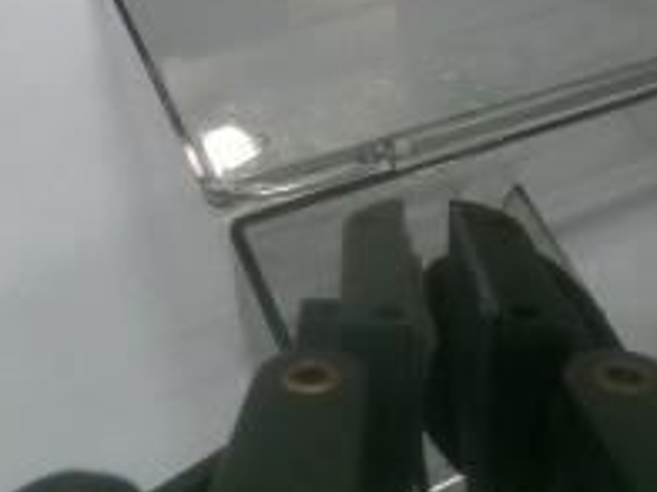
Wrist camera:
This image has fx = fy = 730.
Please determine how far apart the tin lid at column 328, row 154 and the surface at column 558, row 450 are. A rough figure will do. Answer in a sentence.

This image doesn't seem to have a tin lid in it.

How far off is the surface at column 638, row 349 from the surface at column 209, row 269? A rough figure will do. Tell me briefly.

Looks like 4 in.

Find the lid. Give the pixel, then the depth in inches.

column 484, row 1, 8 in

